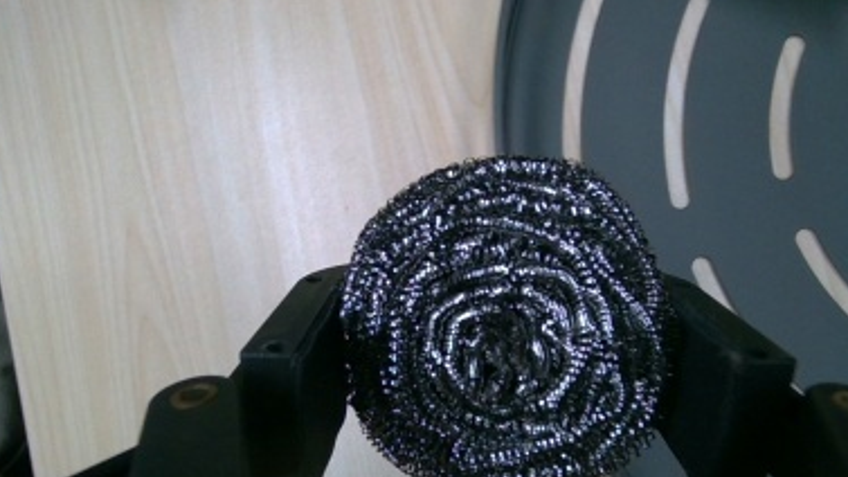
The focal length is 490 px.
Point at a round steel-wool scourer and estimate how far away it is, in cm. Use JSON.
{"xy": [507, 311], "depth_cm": 6.4}
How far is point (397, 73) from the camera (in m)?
0.21
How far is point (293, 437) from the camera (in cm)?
6.7
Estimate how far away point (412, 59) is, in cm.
20.9
